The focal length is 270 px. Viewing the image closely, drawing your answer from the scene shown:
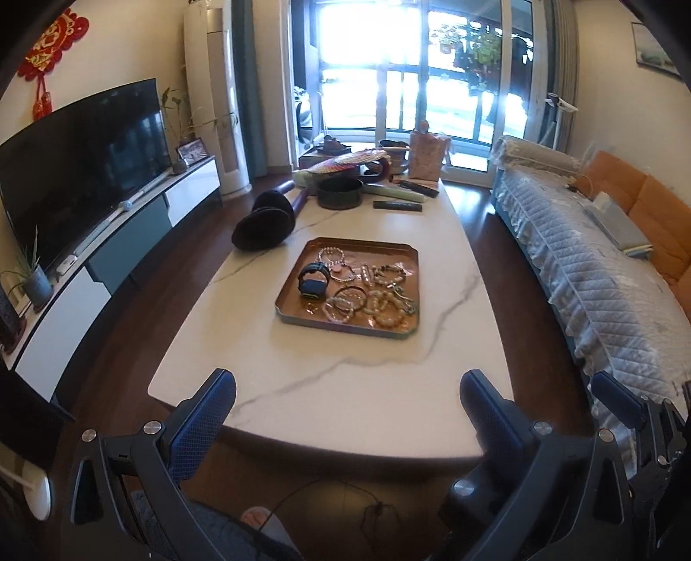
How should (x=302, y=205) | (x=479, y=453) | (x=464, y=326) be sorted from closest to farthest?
1. (x=479, y=453)
2. (x=464, y=326)
3. (x=302, y=205)

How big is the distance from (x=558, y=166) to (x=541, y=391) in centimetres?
156.9

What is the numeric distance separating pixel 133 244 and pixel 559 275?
1983 mm

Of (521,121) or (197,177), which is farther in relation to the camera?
(521,121)

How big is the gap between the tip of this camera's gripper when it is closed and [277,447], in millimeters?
277

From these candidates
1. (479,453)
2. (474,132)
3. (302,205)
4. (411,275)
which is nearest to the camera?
(479,453)

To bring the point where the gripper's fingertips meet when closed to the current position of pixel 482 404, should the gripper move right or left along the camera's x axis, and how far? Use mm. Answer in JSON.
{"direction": "right", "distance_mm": 53}

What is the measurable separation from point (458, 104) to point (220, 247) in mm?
3231

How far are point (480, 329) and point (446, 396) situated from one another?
0.514 ft

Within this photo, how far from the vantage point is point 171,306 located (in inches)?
42.87

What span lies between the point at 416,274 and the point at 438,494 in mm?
600

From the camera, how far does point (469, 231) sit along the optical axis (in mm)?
1487

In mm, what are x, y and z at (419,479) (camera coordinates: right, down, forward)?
(199, 515, 582)

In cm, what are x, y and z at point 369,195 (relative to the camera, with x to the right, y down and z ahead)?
(7.5, -32.4, 84.5)

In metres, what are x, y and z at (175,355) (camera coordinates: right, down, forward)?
(-0.310, 0.114, 0.400)

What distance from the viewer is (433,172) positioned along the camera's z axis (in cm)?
94.6

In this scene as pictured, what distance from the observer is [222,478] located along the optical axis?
0.573 meters

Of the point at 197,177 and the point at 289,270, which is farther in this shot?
the point at 197,177

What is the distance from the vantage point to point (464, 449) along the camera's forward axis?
0.950 ft

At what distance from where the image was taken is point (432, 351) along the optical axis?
0.408 m

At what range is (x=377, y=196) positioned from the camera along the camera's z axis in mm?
836

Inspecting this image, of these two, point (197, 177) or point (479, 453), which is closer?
point (479, 453)

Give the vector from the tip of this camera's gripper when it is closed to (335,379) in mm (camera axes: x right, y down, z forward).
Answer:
(-17, 93, 249)

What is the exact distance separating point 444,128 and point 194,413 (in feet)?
12.393

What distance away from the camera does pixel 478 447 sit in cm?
28.8

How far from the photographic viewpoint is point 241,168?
1825 mm

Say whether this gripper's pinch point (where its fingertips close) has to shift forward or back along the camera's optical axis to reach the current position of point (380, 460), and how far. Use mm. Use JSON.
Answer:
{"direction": "forward", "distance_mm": 167}
